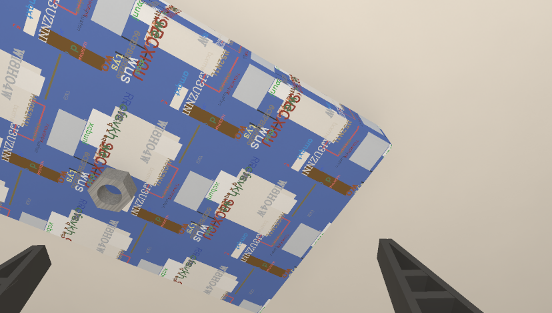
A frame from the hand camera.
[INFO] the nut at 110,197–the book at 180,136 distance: 0.052 metres
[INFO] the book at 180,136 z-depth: 0.194 metres
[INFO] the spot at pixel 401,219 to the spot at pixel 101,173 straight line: 0.186 metres
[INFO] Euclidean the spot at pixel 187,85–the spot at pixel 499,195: 0.206 metres
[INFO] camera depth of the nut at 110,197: 0.204 metres
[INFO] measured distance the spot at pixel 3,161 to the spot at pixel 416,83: 0.222 metres
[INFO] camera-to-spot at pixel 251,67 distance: 0.179 metres
